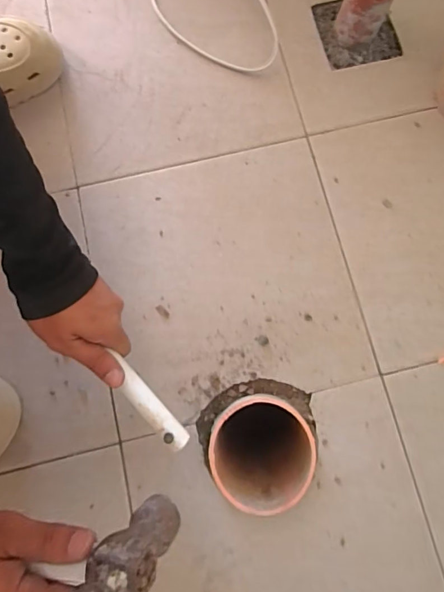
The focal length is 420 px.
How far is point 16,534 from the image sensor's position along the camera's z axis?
0.338 metres

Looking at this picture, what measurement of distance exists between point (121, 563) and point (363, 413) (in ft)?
0.951

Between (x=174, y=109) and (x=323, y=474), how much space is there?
46.0cm

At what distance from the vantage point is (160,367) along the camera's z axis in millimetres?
501

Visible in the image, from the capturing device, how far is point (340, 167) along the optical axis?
1.666 feet

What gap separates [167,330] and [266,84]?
0.336m

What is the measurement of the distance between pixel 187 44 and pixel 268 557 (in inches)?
23.77

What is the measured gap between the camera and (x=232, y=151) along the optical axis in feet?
1.664

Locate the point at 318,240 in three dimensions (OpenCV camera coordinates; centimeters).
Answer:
(11.7, -7.3, 50.2)

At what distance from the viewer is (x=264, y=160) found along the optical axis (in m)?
0.508

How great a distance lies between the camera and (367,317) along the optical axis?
0.498 metres

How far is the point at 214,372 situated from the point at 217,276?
0.354ft

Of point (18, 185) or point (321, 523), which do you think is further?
point (321, 523)

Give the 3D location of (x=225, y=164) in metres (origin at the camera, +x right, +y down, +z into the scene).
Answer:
(0.004, -0.171, 0.507)

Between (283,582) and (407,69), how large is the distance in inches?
24.01

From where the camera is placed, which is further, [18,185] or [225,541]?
[225,541]

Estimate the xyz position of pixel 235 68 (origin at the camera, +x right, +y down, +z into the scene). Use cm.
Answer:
(1.8, -30.2, 50.3)

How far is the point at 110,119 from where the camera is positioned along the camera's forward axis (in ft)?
1.655

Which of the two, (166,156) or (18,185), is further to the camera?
(166,156)

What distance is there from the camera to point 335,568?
19.07 inches

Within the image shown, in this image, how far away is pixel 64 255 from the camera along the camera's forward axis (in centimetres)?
36.2
